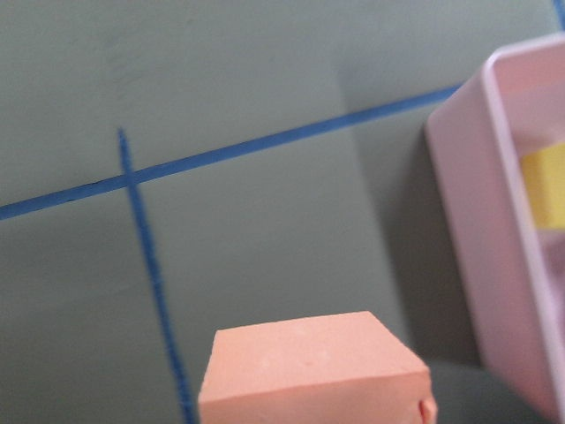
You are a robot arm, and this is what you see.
Taking depth into account, the spot at pixel column 194, row 237 and the spot at pixel column 478, row 288 are 0.225m apart.
The 3D distance between the spot at pixel column 282, row 278 and the spot at pixel column 127, row 144 comes to 0.160m.
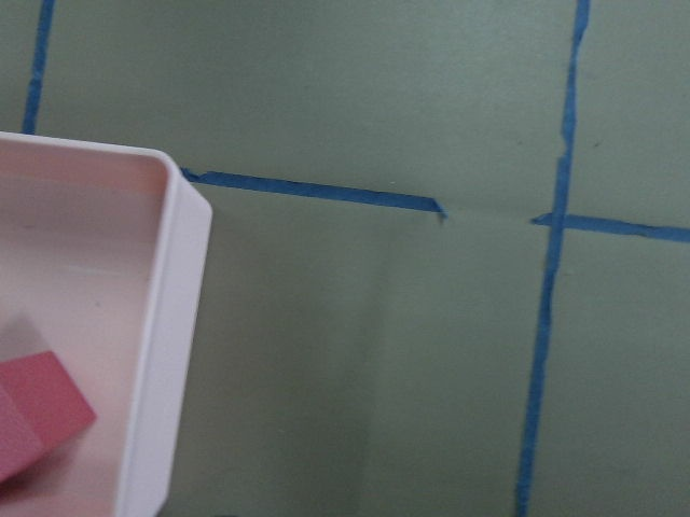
Taking depth into account, the spot at pixel column 556, row 424 and the spot at pixel column 102, row 306 are 0.339m apart.
The 3D distance between the spot at pixel column 175, row 364 and the spot at pixel column 35, row 449 comes to 0.093m.
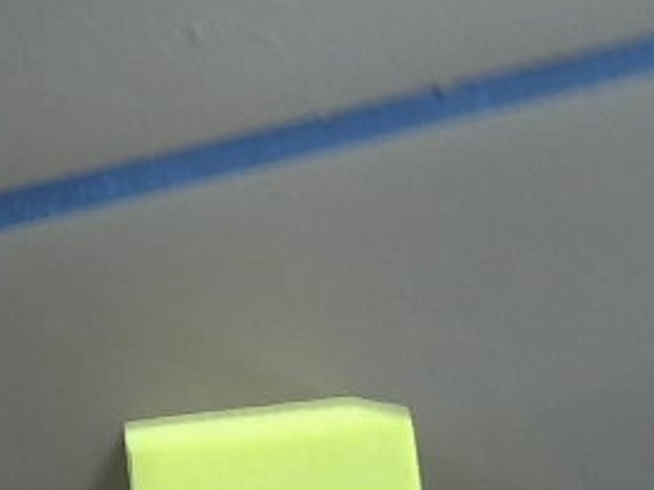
Taking depth into account, the spot at pixel column 346, row 140 and the spot at pixel column 449, row 150 are 0.027m apart.
The 3D distance between the spot at pixel column 650, row 351 and the spot at pixel column 116, row 452 comes to 0.144m.
